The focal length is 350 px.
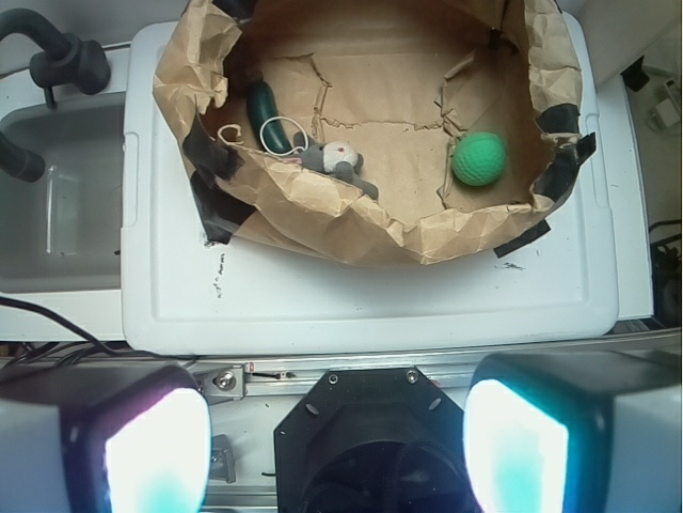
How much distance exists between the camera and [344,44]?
299 mm

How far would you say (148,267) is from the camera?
297 mm

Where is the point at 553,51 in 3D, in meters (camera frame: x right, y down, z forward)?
(0.132, -0.121, 0.189)

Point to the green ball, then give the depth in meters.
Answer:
(478, 157), 0.270 meters

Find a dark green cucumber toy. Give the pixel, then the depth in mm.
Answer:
(266,117), 278 mm

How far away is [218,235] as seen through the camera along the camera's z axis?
0.948 feet

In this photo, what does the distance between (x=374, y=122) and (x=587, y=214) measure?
0.669 feet

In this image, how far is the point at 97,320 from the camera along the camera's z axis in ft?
1.007

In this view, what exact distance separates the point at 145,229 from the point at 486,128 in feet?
0.999

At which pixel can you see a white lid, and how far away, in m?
[352,306], 0.292 m

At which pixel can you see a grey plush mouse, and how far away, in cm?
(332, 159), 25.3 cm

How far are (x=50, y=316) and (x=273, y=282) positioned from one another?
0.213m

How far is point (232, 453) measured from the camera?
11.18 inches

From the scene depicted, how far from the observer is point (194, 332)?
11.49 inches

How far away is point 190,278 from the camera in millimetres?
295

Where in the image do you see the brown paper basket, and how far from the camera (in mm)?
(448,234), 190 mm

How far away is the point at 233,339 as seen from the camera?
11.46 inches

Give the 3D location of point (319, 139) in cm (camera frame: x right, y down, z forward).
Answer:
(-0.4, -10.3, 29.7)
